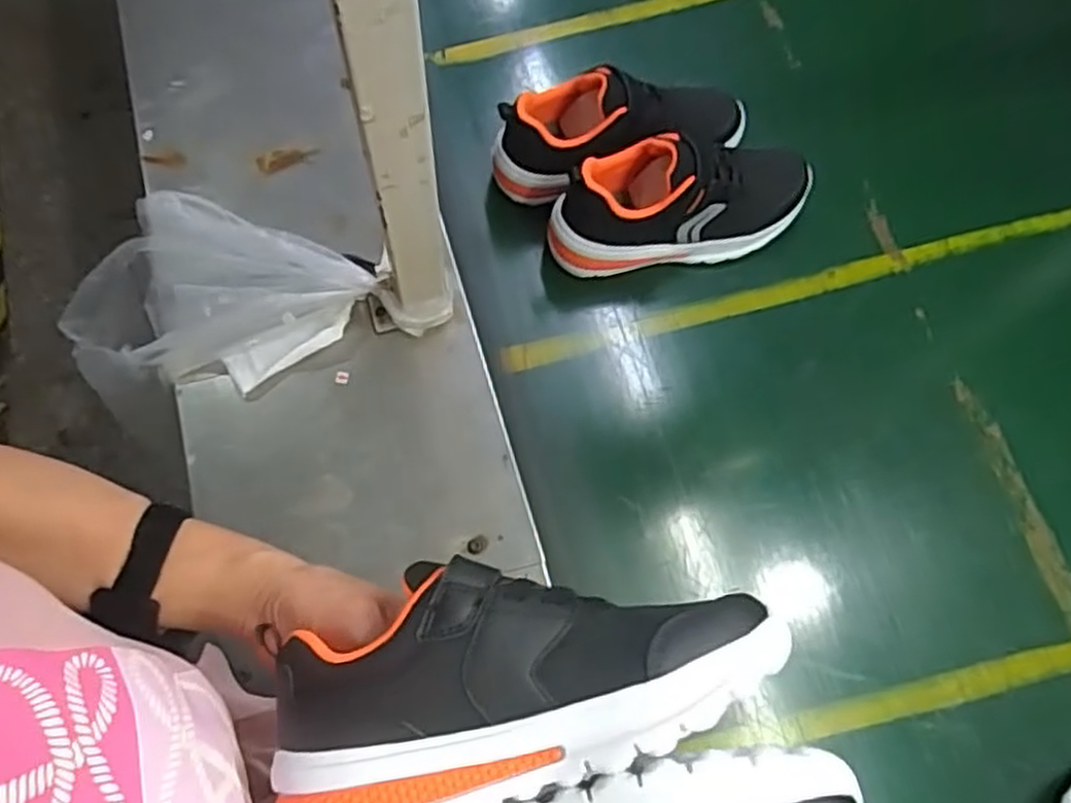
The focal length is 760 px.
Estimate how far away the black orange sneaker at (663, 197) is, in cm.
67.4
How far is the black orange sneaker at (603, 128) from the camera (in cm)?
70.5
